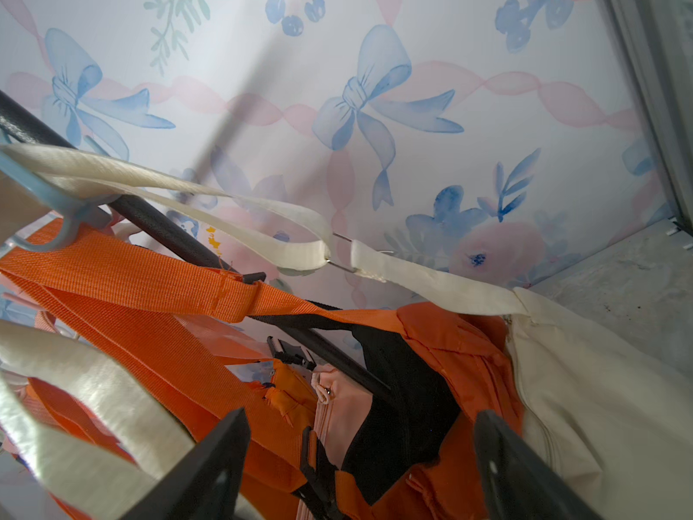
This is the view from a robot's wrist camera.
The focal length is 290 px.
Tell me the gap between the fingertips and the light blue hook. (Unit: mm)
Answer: 194 mm.
